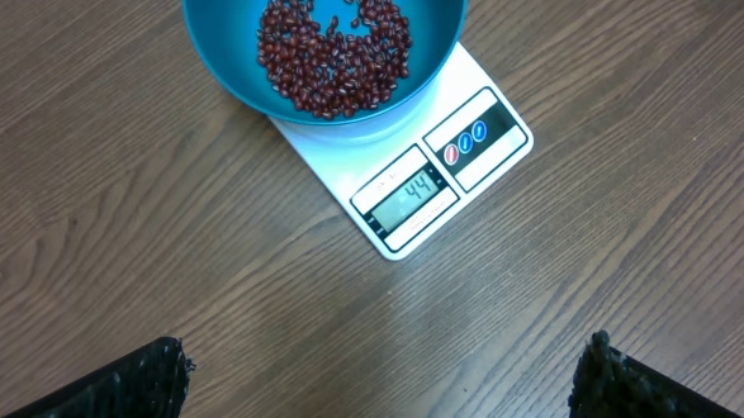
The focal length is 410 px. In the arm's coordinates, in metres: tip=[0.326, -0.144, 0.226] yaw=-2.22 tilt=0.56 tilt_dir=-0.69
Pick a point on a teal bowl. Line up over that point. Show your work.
Teal bowl: at (222, 8)
Going straight down, the gripper lands at: (379, 290)
Gap right in the image ≈ -0.105 m
Gap up in the image ≈ 0.185 m
Image right, in the arm's axes = (cos(yaw), sin(yaw)) = (cos(-2.22), sin(-2.22)) = (-0.605, -0.797)
Image up, in the arm's axes = (-sin(yaw), cos(yaw)) = (0.797, -0.605)
Move = gap right × image right + gap up × image up = -0.105 × (-0.605, -0.797) + 0.185 × (0.797, -0.605) = (0.211, -0.028) m
New position = tip + move = (0.326, -0.144) + (0.211, -0.028) = (0.537, -0.172) m
Distance to move = √(0.211² + (-0.028)²) = 0.213 m
Lined up before moving (within 0.02 m)? 0.213 ≥ 0.02, so no
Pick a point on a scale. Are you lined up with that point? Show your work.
Scale: at (407, 164)
Going straight down, the gripper lands at: (379, 290)
Gap right in the image ≈ 0.020 m
Gap up in the image ≈ 0.097 m
Image right, in the arm's axes = (cos(yaw), sin(yaw)) = (cos(-2.22), sin(-2.22)) = (-0.605, -0.797)
Image up, in the arm's axes = (-sin(yaw), cos(yaw)) = (0.797, -0.605)
Move = gap right × image right + gap up × image up = 0.020 × (-0.605, -0.797) + 0.097 × (0.797, -0.605) = (0.065, -0.075) m
New position = tip + move = (0.326, -0.144) + (0.065, -0.075) = (0.391, -0.219) m
Distance to move = √(0.065² + (-0.075)²) = 0.099 m
Lined up (within 0.02 m)? 0.099 ≥ 0.02, so no
